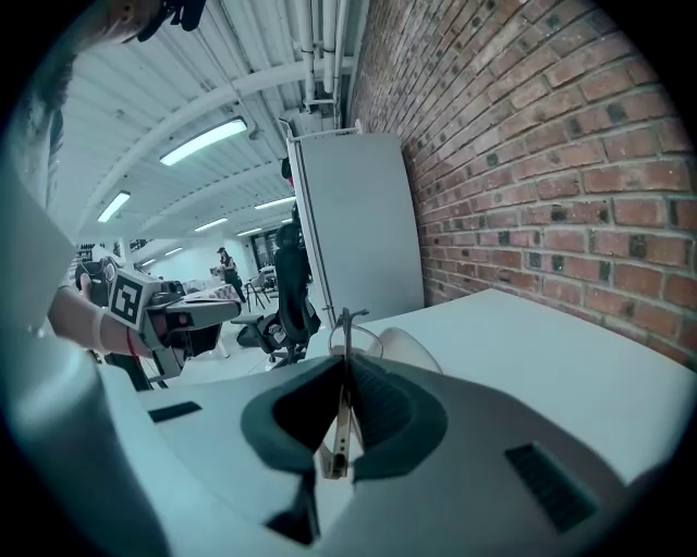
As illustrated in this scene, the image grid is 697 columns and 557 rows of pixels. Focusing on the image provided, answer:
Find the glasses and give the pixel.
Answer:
[346,325]

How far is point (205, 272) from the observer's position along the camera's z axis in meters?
3.587

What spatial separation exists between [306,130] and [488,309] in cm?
247.3

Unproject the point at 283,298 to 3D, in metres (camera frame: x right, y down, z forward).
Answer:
(-0.387, 0.141, 0.958)

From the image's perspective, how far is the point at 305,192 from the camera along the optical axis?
67.7cm

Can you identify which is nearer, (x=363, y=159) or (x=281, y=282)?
(x=363, y=159)

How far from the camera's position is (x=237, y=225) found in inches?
133.50

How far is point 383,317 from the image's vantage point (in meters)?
0.808

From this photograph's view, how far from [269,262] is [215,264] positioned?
1599 millimetres

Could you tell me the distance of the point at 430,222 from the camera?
0.721m

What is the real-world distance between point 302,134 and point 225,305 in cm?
247.0

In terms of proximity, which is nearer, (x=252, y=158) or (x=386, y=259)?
(x=386, y=259)

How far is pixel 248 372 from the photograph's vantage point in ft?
4.173

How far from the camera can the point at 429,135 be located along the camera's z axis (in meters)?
0.524

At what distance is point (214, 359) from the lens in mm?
1493

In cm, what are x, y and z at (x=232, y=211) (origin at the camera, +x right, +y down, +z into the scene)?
(-270.3, -151.1, 326.9)

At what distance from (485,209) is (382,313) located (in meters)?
0.620
